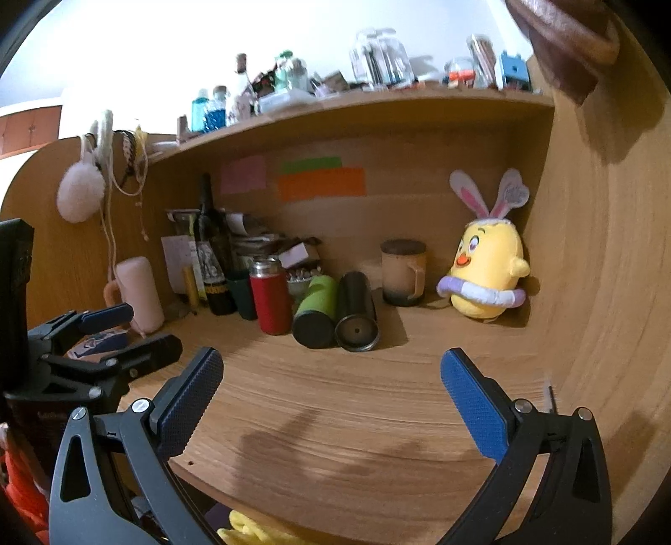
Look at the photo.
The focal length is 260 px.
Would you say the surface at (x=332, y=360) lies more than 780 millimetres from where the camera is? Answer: no
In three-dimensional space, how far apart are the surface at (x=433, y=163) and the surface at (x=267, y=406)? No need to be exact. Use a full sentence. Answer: The actual distance between the surface at (x=433, y=163) and the surface at (x=267, y=406) is close to 509 millimetres.
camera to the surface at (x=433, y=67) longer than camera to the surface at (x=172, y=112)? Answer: no
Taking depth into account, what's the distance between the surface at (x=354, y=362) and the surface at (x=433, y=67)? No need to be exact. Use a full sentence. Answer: In the real scene, the surface at (x=354, y=362) and the surface at (x=433, y=67) are separated by 603 millimetres, point to point.
